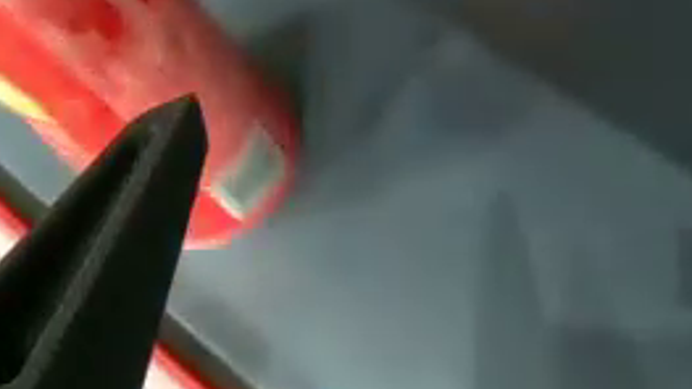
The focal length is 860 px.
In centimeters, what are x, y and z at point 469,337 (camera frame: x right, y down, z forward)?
(4.1, 4.7, 28.4)

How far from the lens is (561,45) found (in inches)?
12.45

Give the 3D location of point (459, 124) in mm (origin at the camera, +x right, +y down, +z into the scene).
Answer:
(42, -26, 313)

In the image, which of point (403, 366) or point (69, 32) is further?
point (403, 366)

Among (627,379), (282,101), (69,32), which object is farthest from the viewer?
(282,101)

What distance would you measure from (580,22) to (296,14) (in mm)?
112

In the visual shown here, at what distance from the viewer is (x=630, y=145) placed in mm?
296

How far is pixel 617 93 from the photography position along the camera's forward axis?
30.4 cm

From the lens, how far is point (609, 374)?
0.270 m

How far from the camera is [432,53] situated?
0.327m

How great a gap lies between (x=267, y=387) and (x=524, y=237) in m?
0.098

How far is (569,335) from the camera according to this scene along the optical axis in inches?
10.91

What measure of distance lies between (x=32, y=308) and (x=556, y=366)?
0.210 meters

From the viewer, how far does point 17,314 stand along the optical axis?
3.67 inches

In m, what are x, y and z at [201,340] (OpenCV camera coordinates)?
(-0.047, 0.049, 0.302)

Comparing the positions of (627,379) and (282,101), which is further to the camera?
(282,101)

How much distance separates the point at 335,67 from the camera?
33.3 centimetres

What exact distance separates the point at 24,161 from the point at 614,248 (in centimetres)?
21.7

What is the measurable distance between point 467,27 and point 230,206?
112 mm

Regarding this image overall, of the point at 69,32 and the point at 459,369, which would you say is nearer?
the point at 69,32

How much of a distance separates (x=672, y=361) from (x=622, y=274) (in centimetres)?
3.2

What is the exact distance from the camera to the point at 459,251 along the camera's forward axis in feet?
0.969

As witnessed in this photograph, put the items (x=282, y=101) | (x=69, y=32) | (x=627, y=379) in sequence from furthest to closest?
(x=282, y=101), (x=627, y=379), (x=69, y=32)
